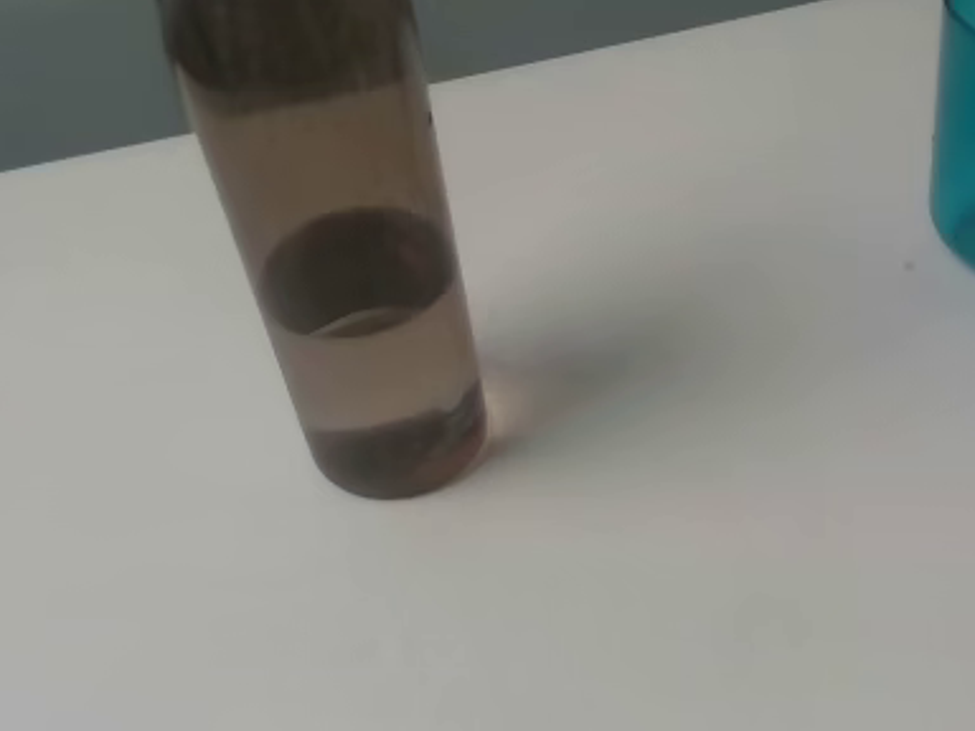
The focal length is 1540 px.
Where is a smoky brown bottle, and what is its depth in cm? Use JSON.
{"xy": [298, 59], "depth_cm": 37.6}
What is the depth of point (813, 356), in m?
0.515
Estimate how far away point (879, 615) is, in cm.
44.3
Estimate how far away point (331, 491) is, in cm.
49.5
